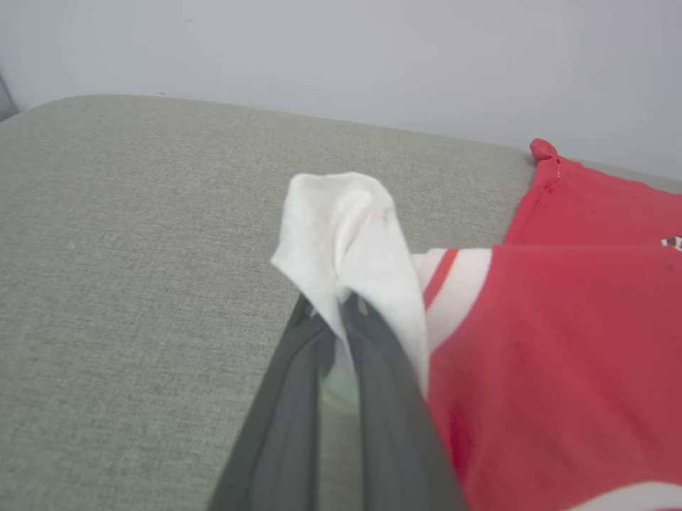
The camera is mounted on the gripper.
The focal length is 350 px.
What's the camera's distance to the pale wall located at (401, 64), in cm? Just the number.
49.5

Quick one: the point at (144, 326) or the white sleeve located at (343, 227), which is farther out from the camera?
point at (144, 326)

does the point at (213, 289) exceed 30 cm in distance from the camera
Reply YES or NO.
NO

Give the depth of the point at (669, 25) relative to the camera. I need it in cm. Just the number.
42.2

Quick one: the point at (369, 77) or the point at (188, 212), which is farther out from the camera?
point at (369, 77)

